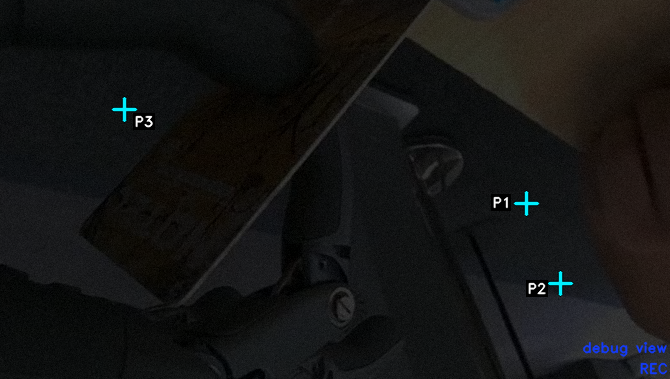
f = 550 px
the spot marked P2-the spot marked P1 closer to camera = the spot marked P1
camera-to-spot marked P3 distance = 121cm
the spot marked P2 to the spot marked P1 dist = 108cm
